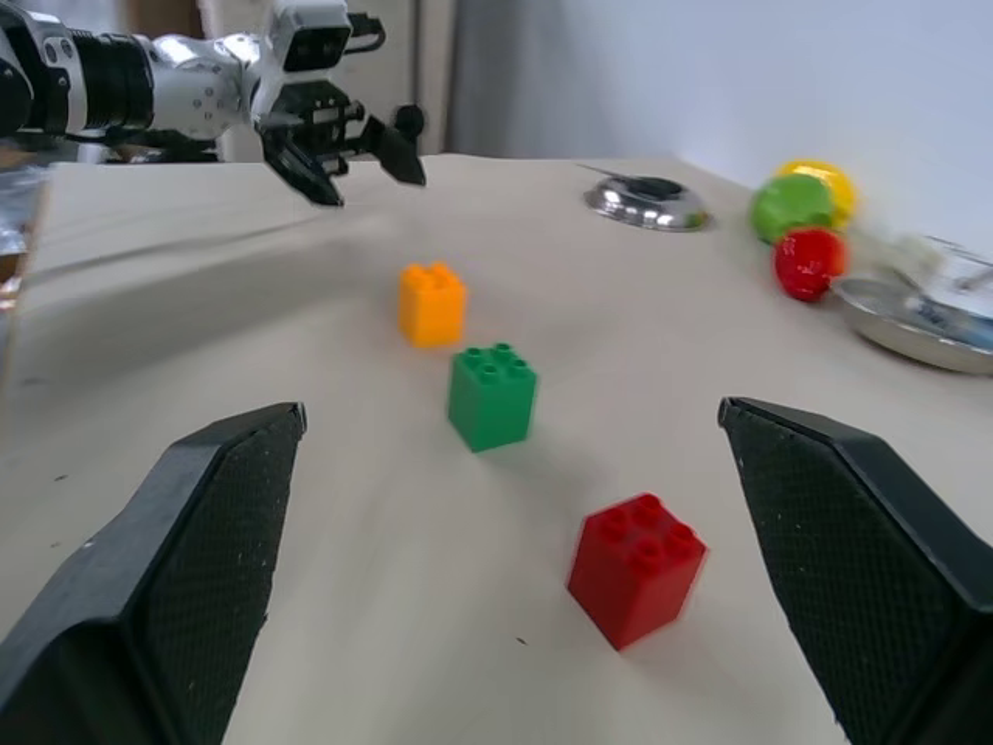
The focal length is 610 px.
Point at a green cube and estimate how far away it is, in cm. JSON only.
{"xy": [491, 387], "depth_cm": 28.1}
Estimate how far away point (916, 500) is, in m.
0.07
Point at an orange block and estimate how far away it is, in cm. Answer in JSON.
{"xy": [432, 294], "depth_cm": 35.6}
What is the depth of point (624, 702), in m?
0.19
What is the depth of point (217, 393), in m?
0.31
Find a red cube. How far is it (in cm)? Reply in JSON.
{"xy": [636, 567], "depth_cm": 19.8}
